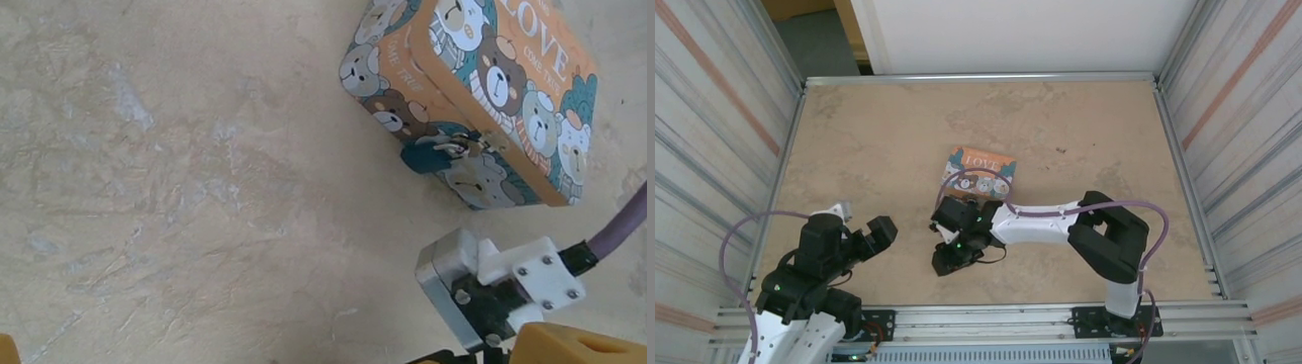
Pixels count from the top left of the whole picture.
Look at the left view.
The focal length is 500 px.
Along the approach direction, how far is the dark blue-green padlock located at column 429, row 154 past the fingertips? 24.0 centimetres.
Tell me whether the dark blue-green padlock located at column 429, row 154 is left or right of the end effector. Right, I think.
